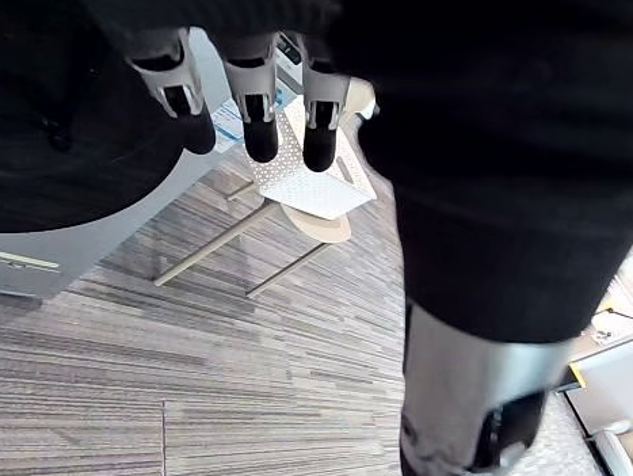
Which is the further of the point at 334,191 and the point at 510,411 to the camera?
the point at 334,191

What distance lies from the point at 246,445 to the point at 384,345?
44.02 inches

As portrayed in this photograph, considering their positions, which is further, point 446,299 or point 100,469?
point 100,469

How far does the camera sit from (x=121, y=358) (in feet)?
2.871

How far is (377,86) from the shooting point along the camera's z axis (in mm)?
63

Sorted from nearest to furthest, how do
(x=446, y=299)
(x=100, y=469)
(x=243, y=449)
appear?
1. (x=446, y=299)
2. (x=100, y=469)
3. (x=243, y=449)

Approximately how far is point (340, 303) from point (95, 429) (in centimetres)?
121.9

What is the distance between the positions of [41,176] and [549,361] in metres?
0.629

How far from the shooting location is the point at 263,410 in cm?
114.3

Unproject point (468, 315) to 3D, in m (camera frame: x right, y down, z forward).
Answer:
(0.027, 0.014, 0.073)

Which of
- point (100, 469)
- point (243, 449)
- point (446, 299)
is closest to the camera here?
point (446, 299)

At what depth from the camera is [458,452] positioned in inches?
3.37

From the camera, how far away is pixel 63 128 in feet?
1.735

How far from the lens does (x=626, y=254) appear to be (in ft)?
0.202

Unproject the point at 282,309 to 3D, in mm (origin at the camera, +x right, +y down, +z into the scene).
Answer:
(-122, 256, 1457)

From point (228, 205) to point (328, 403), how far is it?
0.788m

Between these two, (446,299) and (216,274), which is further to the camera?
(216,274)

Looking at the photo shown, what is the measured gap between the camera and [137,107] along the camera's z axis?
512mm

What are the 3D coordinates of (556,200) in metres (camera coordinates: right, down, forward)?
(0.031, -0.005, 0.053)

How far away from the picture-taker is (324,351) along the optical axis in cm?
155.3

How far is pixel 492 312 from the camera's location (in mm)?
70

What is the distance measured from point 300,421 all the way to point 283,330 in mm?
294

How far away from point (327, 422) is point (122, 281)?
794mm
